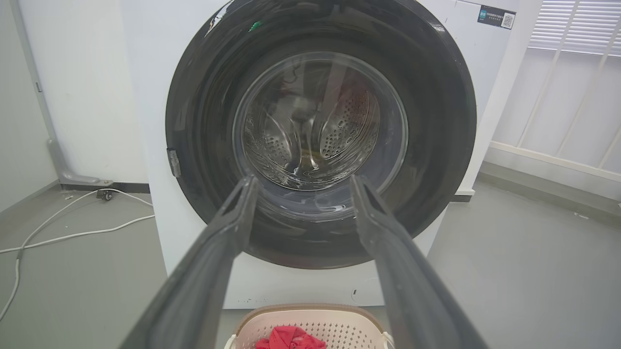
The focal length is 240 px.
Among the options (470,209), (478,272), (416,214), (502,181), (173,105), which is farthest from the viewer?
(502,181)

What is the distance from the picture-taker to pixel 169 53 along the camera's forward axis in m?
0.35

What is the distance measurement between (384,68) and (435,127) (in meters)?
0.13

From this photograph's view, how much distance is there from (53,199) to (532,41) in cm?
262.6

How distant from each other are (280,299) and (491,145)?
6.025ft

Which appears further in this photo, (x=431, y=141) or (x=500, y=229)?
(x=500, y=229)

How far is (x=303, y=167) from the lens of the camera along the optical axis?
1.688 feet

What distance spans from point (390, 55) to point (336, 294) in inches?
22.17

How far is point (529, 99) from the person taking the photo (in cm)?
150.5

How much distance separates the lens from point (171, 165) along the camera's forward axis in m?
0.39

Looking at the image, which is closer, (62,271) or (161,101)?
(161,101)

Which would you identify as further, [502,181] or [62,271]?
[502,181]

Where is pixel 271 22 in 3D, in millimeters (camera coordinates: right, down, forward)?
(-49, -196, 315)

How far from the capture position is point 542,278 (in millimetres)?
833

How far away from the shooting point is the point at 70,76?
2.800 feet

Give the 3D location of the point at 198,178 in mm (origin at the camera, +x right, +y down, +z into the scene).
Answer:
(-189, 16, 410)

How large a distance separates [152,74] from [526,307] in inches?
45.79

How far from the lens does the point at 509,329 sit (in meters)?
0.65

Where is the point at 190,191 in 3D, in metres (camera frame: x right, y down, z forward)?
(-0.206, 0.040, 0.416)

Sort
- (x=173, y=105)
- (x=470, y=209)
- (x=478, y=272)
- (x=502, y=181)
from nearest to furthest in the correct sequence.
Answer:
(x=173, y=105) < (x=478, y=272) < (x=470, y=209) < (x=502, y=181)

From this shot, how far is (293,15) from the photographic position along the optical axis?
1.023ft

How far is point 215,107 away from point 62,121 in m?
1.01

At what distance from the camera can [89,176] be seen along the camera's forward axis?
3.380 feet
